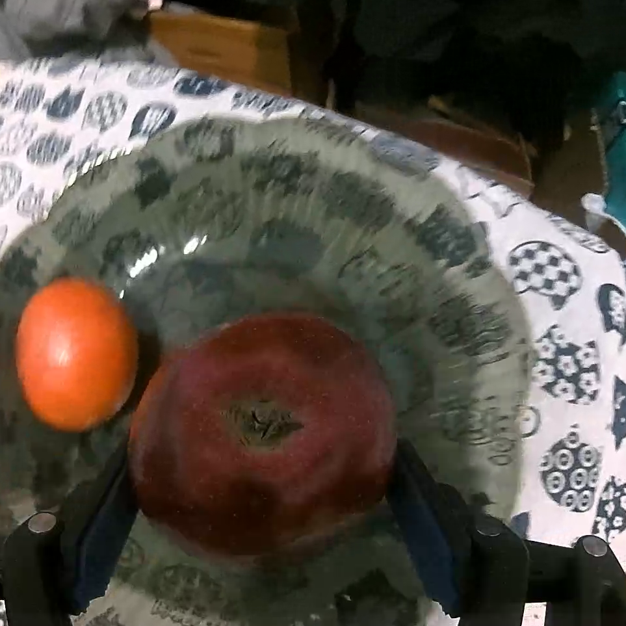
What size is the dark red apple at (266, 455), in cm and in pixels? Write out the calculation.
True span ≈ 5.0 cm
Endpoints: (218, 329), (299, 541)
Span in the image = √((299 − 218)² + (541 − 329)²) = 227 px
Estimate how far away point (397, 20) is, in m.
0.281
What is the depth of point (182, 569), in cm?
16.0
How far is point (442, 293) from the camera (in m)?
0.177
